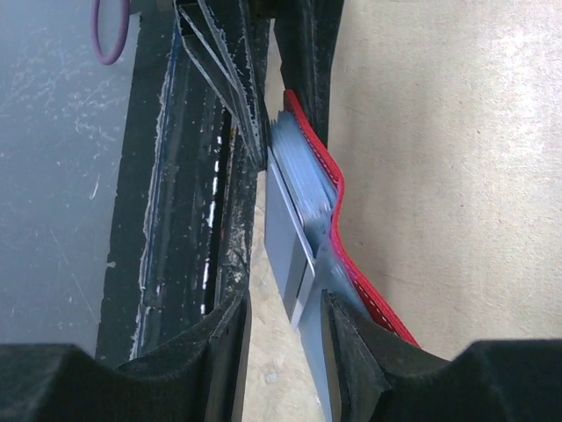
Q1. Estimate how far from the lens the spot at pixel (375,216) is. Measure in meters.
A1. Depth: 0.225 meters.

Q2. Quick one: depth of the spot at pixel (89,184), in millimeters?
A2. That's 365 millimeters.

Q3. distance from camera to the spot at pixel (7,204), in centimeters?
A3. It's roughly 44.0 centimeters from the lens.

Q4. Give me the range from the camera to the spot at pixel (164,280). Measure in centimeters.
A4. Looks like 30.1 centimeters.

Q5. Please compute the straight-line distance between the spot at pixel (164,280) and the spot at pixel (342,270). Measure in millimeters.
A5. 203 millimeters or so.

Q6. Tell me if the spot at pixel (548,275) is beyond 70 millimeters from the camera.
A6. yes

